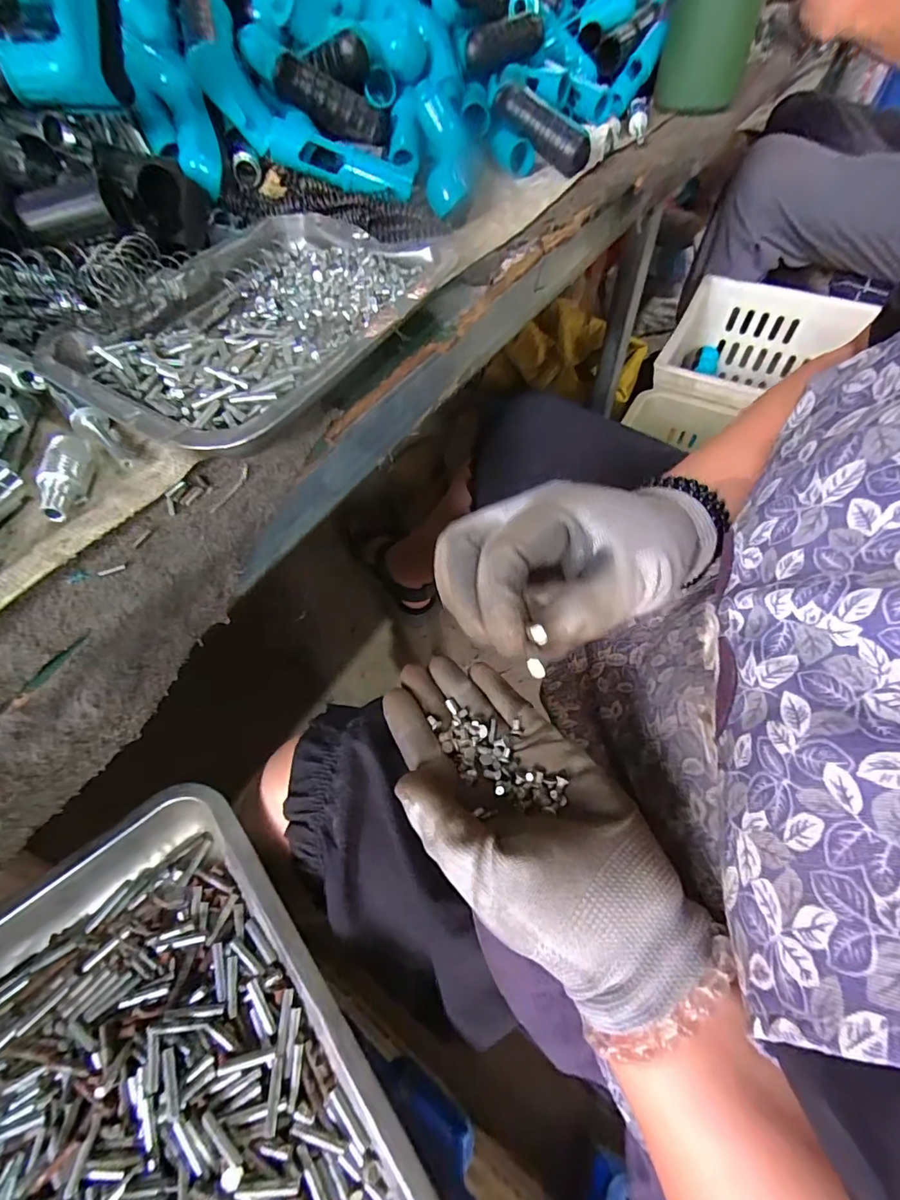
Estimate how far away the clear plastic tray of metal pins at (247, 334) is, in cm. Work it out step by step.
Edge pixels: (116, 422), (447, 238)
True size: about 26.0 cm
Size in the image = sqrt((447 - 116)^2 + (422 - 238)^2) = 379 px
Focal length: about 490 px
Depth = focal length * true size / size in the image = 490 * 26.0 / 379 = 33.6 cm
